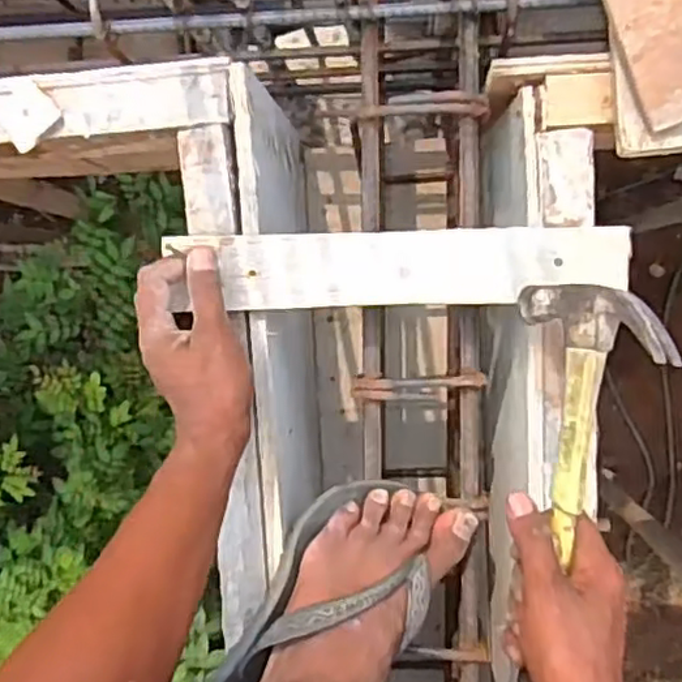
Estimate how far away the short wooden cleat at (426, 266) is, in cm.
57.4
